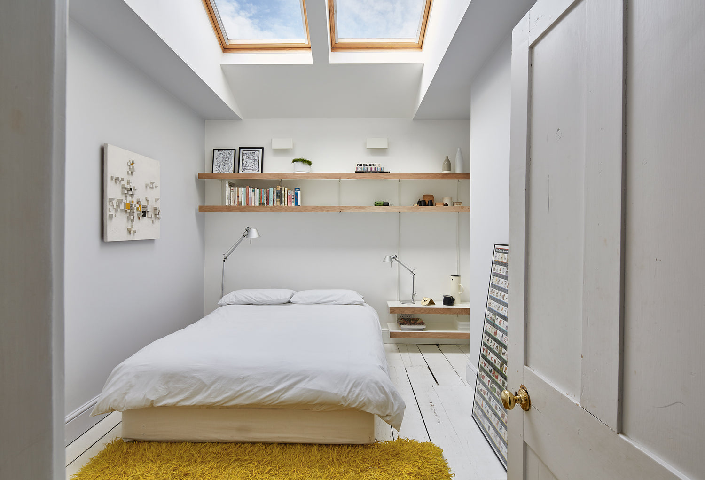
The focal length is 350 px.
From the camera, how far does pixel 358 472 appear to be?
1.71 meters

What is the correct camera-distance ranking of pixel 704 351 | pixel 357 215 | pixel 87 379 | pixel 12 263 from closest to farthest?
1. pixel 12 263
2. pixel 704 351
3. pixel 87 379
4. pixel 357 215

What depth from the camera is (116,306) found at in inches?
95.6

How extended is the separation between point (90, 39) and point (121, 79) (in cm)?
31

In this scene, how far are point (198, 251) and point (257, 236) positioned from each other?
88 centimetres

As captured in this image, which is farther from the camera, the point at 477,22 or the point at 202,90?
the point at 202,90

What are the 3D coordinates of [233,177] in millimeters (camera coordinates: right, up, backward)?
(-1221, 641, -3615)

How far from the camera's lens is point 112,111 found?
7.78 ft

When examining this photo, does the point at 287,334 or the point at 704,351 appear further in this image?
the point at 287,334

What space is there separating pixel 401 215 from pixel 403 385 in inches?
71.2

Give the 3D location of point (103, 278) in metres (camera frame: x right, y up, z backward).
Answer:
(-1.63, -0.25, -2.30)

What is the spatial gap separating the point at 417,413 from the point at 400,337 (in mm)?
1240

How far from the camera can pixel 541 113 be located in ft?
2.88

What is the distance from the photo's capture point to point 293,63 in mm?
3127

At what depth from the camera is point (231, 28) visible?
3.03 m

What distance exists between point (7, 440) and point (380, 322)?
3741 mm

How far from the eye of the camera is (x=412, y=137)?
12.7ft

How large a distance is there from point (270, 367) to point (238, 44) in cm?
281

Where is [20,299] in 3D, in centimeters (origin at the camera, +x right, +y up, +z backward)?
(-27, -5, -29)

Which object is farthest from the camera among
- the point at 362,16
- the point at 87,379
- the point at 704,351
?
the point at 362,16

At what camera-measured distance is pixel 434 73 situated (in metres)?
2.72

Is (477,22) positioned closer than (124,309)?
Yes

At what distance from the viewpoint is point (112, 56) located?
2.37m
